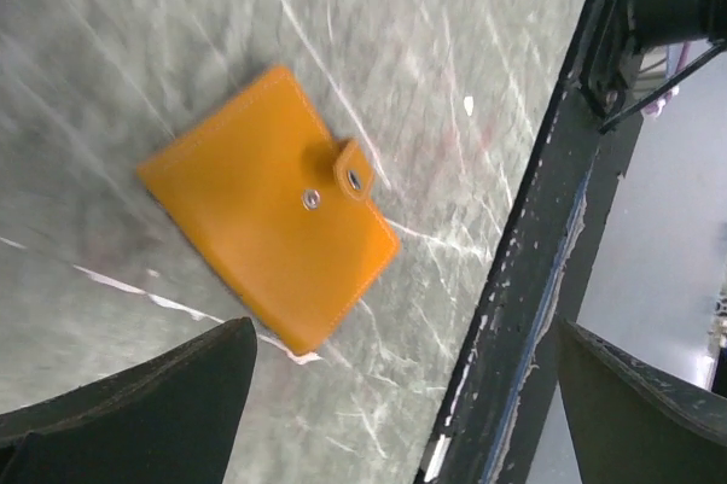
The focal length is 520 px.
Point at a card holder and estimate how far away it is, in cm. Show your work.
Location: (271, 225)
Endpoints: (209, 117), (361, 295)
Size in pixels = sqrt((361 - 209)**2 + (295 - 117)**2) = 234 px
True size ~ 10.3 cm
Distance = focal length * true size / size in pixels = 520 * 10.3 / 234 = 22.9 cm
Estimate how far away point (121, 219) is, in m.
0.19
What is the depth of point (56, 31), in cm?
17.0
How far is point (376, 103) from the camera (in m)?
0.27
